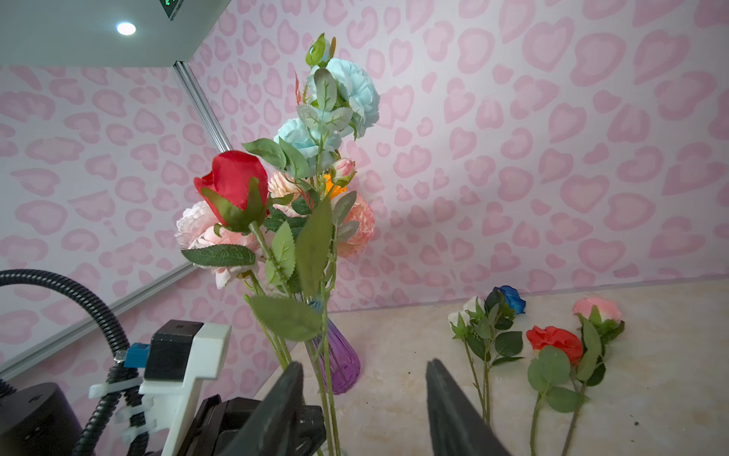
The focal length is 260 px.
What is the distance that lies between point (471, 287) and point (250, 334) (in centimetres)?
70.7

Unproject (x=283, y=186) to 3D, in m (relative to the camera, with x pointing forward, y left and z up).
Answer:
(0.332, 0.102, 0.052)

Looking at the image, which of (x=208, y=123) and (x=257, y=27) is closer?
(x=257, y=27)

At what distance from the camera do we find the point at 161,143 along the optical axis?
0.767m

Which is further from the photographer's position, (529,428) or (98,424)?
(529,428)

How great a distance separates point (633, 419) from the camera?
0.326 metres

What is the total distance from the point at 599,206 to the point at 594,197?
2.1 centimetres

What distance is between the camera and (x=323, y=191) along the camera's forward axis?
0.870 ft

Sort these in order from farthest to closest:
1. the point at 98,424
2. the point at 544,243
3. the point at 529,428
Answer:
the point at 544,243
the point at 529,428
the point at 98,424

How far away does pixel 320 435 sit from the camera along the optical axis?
0.678 ft

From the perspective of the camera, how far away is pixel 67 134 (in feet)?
2.020

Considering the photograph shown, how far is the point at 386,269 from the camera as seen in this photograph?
2.628 feet

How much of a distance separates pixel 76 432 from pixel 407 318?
0.647 metres

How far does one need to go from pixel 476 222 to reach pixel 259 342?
2.528 ft

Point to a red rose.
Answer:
[232,185]

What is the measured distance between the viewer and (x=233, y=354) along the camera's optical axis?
2.605 feet

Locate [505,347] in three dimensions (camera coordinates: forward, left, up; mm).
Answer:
(483, -271, -209)

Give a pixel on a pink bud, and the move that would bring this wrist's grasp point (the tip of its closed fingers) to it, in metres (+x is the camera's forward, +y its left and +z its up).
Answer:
[597,310], offset (0.337, -0.400, -0.078)

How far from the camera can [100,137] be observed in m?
0.661
